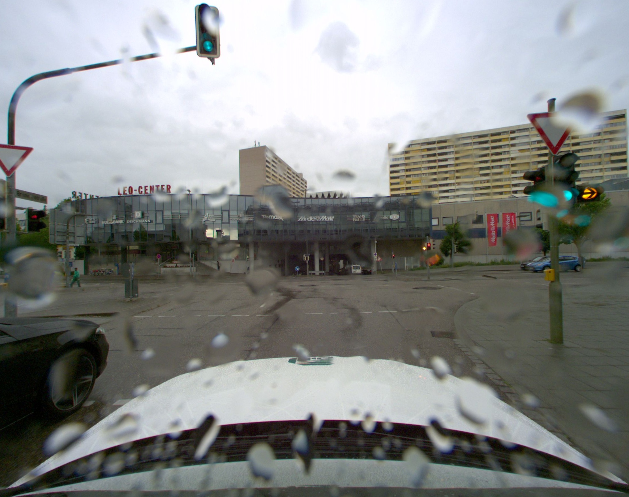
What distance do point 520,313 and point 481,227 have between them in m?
48.9

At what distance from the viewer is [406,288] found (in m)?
14.3

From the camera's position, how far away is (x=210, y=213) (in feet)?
135

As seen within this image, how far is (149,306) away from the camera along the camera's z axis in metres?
9.10

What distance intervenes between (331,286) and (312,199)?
3050 cm

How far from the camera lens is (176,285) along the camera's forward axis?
21958mm

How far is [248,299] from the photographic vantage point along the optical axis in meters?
11.2

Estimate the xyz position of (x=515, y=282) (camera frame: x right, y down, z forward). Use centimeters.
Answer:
(1128, 191, 1578)

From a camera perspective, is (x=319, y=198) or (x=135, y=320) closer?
(x=135, y=320)

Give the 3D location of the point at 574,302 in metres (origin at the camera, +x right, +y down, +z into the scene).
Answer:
(7.81, 1.61, 8.47)

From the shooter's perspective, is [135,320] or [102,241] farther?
[102,241]

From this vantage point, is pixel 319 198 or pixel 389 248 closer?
pixel 319 198

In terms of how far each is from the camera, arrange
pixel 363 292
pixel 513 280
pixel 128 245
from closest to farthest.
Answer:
pixel 363 292, pixel 513 280, pixel 128 245

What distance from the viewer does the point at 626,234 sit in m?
43.7

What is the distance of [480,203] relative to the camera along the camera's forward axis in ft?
162

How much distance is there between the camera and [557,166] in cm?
465

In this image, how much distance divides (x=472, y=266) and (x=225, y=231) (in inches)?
1395

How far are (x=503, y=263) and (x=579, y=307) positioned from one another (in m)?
37.2

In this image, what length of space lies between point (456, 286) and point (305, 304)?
9015 mm

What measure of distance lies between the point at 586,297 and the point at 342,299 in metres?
8.07

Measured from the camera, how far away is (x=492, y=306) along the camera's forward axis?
811 cm

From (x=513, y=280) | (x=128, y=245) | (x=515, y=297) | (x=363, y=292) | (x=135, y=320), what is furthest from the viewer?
(x=128, y=245)

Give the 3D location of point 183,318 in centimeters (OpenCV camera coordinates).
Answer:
(-353, 186, 726)
